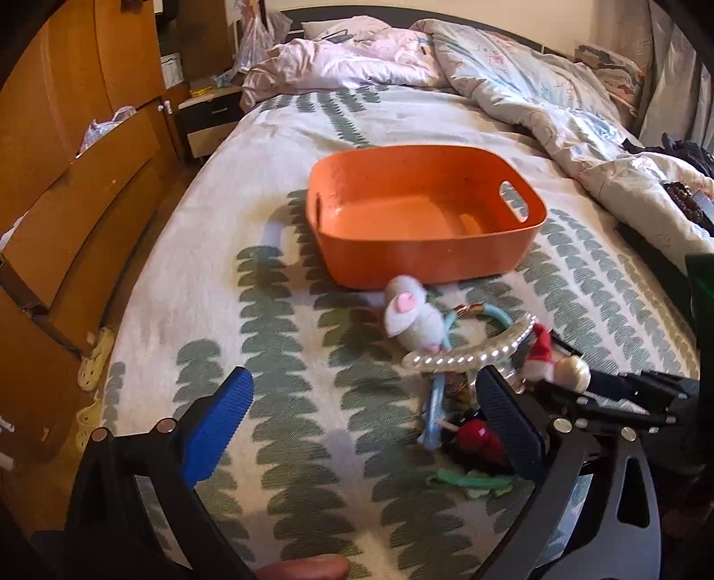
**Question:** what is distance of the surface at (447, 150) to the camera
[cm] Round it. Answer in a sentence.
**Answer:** The surface at (447, 150) appears at a camera distance of 26 cm.

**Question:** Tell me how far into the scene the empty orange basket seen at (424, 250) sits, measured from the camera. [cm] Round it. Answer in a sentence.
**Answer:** From where the picture was taken, the empty orange basket seen at (424, 250) is about 18 cm away.

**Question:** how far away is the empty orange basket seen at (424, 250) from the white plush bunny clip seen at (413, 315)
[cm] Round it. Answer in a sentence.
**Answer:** The actual distance between the white plush bunny clip seen at (413, 315) and the empty orange basket seen at (424, 250) is close to 4 cm.

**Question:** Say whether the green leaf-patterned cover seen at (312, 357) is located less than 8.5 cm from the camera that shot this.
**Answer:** no

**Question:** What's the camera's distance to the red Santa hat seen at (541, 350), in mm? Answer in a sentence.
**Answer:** The range from the camera to the red Santa hat seen at (541, 350) is 164 mm.

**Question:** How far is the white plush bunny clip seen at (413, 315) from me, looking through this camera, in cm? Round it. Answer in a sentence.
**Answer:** The range from the camera to the white plush bunny clip seen at (413, 315) is 17 cm.

